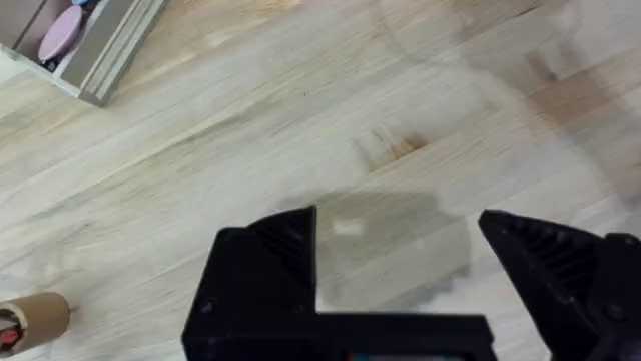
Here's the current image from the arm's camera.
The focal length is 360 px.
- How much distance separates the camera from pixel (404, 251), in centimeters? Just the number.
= 41.9
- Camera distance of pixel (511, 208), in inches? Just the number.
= 16.2
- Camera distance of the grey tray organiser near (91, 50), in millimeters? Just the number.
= 457
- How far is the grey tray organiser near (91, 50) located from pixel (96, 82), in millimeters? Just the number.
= 39
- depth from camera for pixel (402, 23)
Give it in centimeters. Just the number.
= 44.6
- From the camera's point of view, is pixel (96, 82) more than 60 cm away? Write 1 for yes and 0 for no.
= 0
